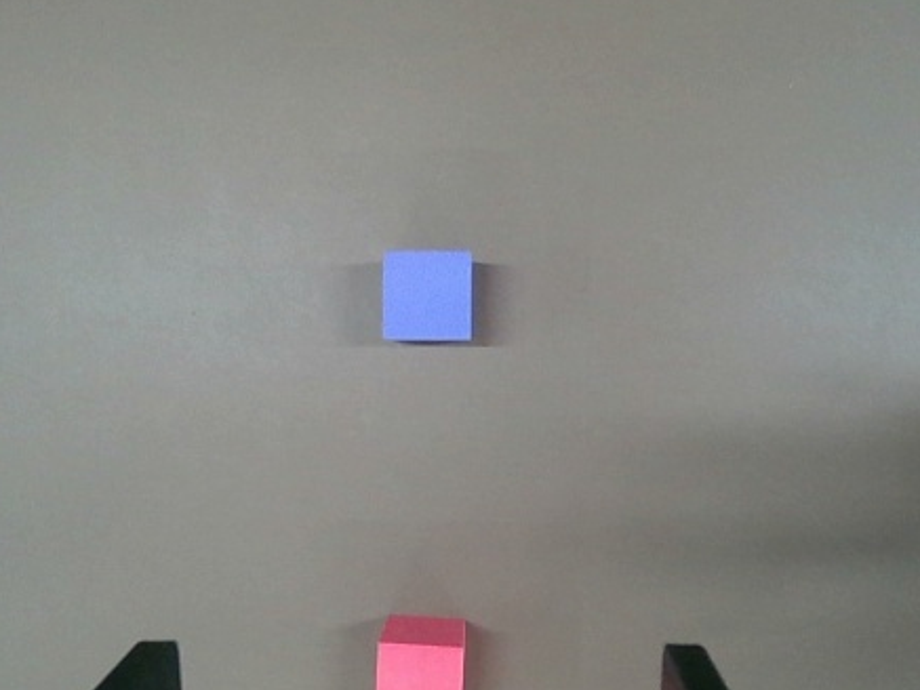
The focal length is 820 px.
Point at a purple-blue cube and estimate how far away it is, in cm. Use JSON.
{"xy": [426, 285], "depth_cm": 55.6}
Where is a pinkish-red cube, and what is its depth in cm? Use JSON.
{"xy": [420, 648], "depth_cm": 56.9}
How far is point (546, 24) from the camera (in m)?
0.607
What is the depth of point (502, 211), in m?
0.614
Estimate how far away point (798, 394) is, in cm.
61.6
